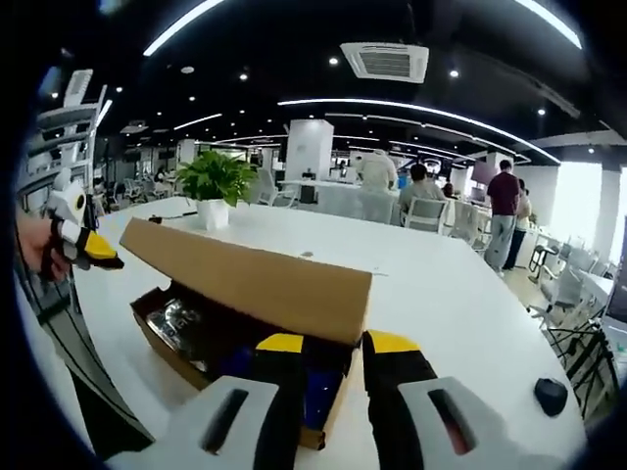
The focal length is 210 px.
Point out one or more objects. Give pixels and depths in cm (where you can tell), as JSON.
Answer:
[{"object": "potted plant", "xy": [214, 181], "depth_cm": 67.6}, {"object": "white table", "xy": [460, 294], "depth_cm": 46.8}, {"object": "brown cardboard shoe box", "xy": [168, 345]}, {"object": "black mouse", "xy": [549, 395]}]

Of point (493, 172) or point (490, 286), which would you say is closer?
point (490, 286)

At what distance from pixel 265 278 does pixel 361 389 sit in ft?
0.733

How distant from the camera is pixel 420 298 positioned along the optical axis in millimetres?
449

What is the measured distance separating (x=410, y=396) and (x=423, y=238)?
101.5 cm

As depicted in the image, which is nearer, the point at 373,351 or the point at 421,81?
the point at 373,351

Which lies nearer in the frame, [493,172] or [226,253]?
[226,253]

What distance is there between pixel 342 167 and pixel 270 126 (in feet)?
8.524

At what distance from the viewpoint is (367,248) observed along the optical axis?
0.744 m

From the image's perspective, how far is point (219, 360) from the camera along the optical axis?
17.3 cm

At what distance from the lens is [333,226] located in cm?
98.2

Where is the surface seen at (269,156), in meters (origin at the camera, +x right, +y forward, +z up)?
(-1.762, 5.671, 2.515)

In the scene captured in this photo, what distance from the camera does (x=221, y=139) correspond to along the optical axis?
18.302 ft

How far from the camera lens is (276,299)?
11.0cm

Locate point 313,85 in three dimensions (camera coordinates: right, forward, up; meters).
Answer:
(-0.296, 3.132, 2.952)

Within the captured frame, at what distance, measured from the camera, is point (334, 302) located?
0.106m

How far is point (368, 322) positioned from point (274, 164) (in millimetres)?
6155

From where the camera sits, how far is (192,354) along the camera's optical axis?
0.168 metres
